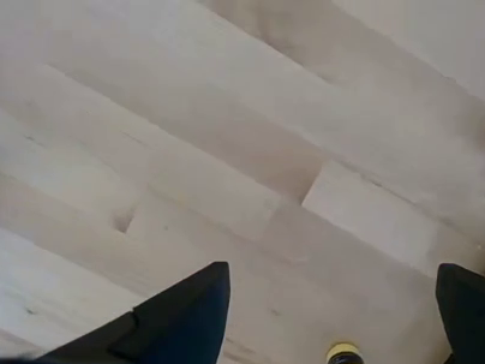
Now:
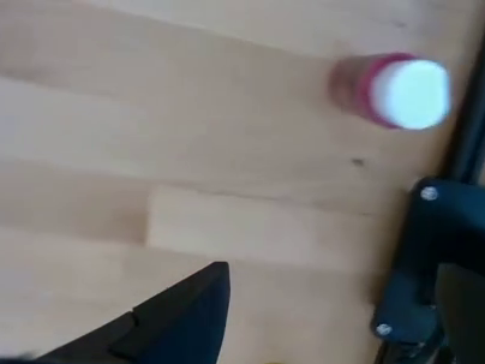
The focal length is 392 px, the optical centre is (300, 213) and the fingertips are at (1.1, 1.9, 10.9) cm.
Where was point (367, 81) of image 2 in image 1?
out of view
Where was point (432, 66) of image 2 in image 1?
out of view
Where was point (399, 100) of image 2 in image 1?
out of view
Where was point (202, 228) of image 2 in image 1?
[349, 206]
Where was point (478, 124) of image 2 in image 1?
out of view
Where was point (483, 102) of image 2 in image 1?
out of view
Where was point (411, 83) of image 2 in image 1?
out of view
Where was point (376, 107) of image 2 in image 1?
out of view
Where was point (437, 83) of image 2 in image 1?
out of view
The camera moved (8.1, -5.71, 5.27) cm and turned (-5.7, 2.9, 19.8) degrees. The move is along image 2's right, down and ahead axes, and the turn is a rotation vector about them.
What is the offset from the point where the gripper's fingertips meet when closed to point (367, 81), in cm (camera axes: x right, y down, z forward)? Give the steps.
In image 1: out of view, so can't triangulate
Estimated depth ≈ 17.5 cm
Right of the camera = (x - centre x) · depth / focal length = (367 - 300) · 17.5 / 392 = 3.0 cm
Down from the camera = (y - centre y) · depth / focal length = (81 - 213) · 17.5 / 392 = -5.9 cm
Offset = (right, down, depth) - fingertips = (3.0, -5.9, 17.5) - (1.1, 1.9, 10.9) = (1.9, -7.8, 6.6) cm
Between the fingers? no
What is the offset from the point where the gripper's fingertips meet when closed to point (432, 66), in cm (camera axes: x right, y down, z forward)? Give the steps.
In image 1: out of view, so can't triangulate
Estimated depth ≈ 15.1 cm
Right of the camera = (x - centre x) · depth / focal length = (432 - 300) · 15.1 / 392 = 5.1 cm
Down from the camera = (y - centre y) · depth / focal length = (66 - 213) · 15.1 / 392 = -5.7 cm
Offset = (right, down, depth) - fingertips = (5.1, -5.7, 15.1) - (1.1, 1.9, 10.9) = (4.0, -7.6, 4.2) cm
Between the fingers? no
